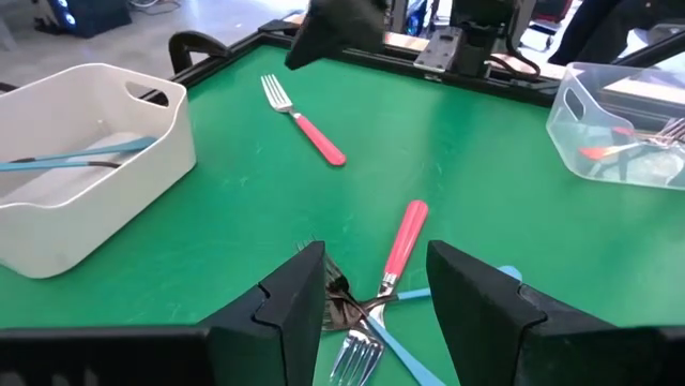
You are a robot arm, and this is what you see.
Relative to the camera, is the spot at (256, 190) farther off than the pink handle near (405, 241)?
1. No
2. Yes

2

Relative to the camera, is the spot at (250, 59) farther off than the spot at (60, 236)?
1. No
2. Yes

2

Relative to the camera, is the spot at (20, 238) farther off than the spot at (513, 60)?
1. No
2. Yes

1

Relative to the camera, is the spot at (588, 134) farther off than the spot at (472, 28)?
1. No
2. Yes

1

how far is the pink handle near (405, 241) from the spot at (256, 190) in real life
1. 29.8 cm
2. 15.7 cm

2

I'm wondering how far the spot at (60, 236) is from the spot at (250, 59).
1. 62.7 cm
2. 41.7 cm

2

